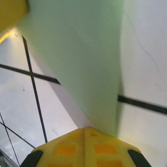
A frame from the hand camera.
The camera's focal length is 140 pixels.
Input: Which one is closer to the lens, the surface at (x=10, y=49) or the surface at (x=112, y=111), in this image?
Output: the surface at (x=112, y=111)
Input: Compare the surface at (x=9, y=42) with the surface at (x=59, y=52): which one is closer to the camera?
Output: the surface at (x=59, y=52)
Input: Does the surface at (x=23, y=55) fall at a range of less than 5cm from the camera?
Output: no
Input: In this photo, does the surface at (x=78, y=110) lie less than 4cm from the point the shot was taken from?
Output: no
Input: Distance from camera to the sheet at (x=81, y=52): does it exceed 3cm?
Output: yes
